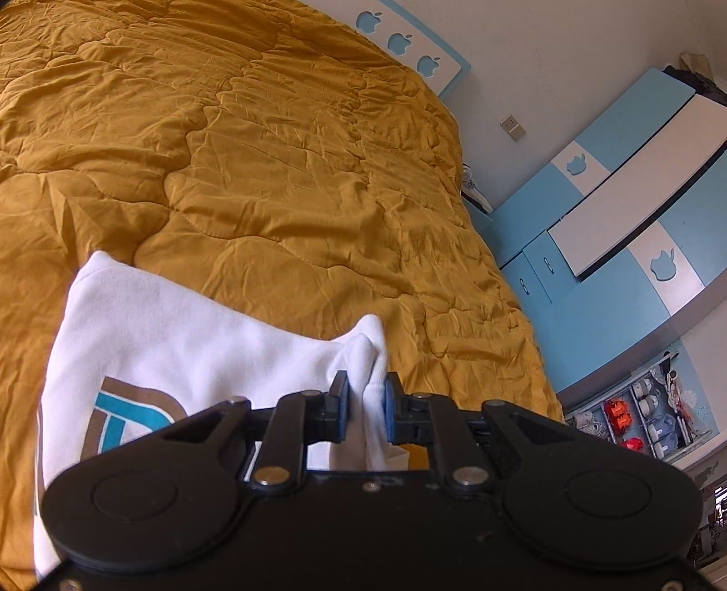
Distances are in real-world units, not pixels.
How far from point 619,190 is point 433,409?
1813 mm

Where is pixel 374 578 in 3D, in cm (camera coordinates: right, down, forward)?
(0.0, 4.1, 3.6)

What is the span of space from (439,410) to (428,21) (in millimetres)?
1650

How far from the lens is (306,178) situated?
52.7 centimetres

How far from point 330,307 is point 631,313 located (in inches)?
55.90

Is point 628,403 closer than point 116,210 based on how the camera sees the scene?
No

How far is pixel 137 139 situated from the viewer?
0.979 feet

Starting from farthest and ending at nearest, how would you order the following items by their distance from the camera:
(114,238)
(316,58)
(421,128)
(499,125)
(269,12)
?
(499,125)
(421,128)
(316,58)
(269,12)
(114,238)

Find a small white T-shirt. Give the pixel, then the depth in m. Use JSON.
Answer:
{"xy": [150, 336], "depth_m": 0.170}

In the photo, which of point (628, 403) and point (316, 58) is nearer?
point (316, 58)

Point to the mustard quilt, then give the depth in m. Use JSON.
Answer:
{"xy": [272, 159], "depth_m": 0.496}

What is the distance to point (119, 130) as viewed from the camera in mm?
290

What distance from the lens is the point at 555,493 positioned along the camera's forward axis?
0.048 meters

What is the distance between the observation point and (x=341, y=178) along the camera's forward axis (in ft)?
2.015

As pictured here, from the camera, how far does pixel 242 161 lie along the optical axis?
43.1 cm

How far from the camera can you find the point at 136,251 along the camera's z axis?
9.32 inches

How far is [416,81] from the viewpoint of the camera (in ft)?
3.849

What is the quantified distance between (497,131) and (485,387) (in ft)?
5.357

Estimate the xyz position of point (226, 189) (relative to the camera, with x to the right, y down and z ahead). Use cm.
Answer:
(-17.6, -12.6, 36.6)
